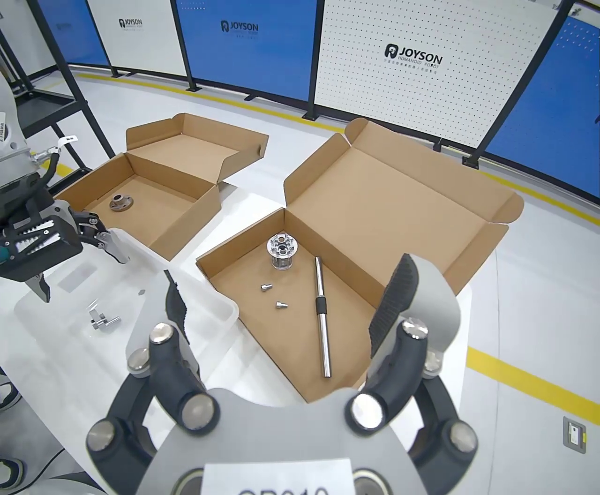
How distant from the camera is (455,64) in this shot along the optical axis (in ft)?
3.870

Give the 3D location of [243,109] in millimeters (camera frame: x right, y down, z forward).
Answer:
(-424, -1096, 1723)

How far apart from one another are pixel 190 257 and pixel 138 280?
102 millimetres

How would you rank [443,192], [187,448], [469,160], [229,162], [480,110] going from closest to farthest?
[187,448], [443,192], [229,162], [480,110], [469,160]

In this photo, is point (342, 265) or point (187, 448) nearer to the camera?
point (187, 448)

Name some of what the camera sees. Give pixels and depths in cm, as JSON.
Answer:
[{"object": "rod", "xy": [321, 316], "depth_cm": 39.1}, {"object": "metal hub", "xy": [280, 251], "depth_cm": 41.5}, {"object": "flange", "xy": [120, 203], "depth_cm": 53.5}]

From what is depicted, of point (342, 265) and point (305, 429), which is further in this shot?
point (342, 265)

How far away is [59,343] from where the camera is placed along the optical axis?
0.364 meters

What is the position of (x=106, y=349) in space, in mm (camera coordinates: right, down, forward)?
(-315, 161, 367)

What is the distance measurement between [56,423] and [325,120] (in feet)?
6.350

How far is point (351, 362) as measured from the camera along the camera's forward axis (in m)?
0.368

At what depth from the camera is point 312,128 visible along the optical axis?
1621 mm

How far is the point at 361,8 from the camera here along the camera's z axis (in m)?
1.158

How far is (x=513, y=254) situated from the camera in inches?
44.57

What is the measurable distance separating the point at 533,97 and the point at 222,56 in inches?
81.00

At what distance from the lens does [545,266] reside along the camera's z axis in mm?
1102

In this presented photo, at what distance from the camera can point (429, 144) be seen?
1551mm

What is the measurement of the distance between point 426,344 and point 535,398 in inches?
47.93
